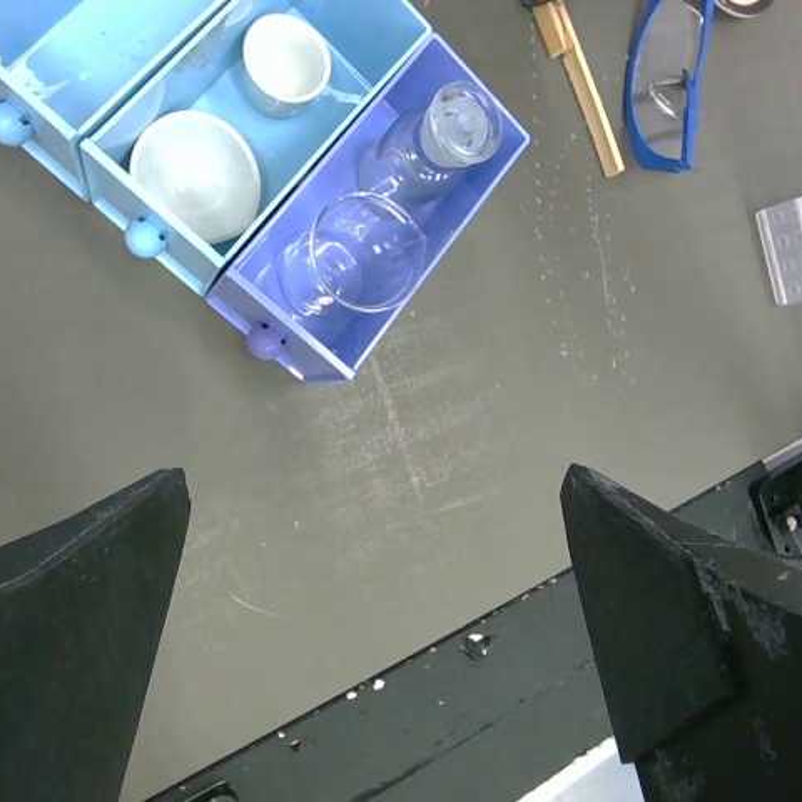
Query: What is the forward (approach-axis) distance from the jaw tips to the pale round dish @ (194, 162)?
1. 119 millimeters
2. 218 millimeters
Result: 2
Query: Teleop check — nudging the hand 200 millimeters forward, would it still be short of the blue drawer box @ (49, 67)?
1. Yes
2. No
Result: 1
Query: Tool tip moves 700 millimeters along its heading. Still short of the blue organizer @ (371, 34) afterwards?
1. Yes
2. No
Result: 2
